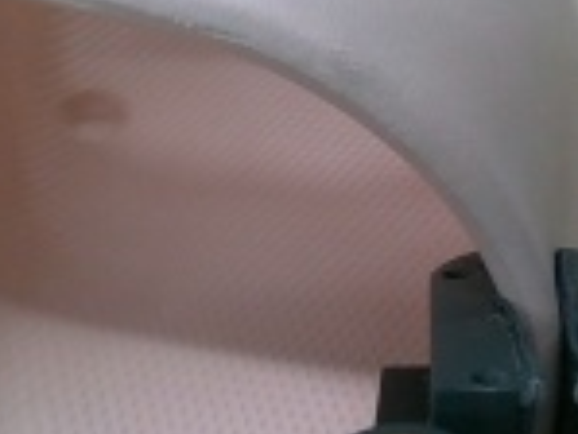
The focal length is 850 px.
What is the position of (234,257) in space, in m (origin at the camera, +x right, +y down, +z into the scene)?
(-0.010, 0.008, 0.172)

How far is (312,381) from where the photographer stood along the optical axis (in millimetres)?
157

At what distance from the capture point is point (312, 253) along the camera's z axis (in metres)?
0.169

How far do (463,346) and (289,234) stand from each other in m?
0.093

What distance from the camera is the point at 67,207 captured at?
0.175m

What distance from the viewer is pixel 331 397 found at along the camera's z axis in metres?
0.154

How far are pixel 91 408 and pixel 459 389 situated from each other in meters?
0.103

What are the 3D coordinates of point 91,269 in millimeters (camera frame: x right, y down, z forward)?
(-37, 10, 174)

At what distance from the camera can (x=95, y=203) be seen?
17.6 cm

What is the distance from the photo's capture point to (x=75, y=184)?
6.92 inches

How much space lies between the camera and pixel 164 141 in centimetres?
17.7

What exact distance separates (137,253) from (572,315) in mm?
106

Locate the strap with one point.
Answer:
[122,106]

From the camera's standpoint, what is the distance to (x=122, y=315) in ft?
0.561
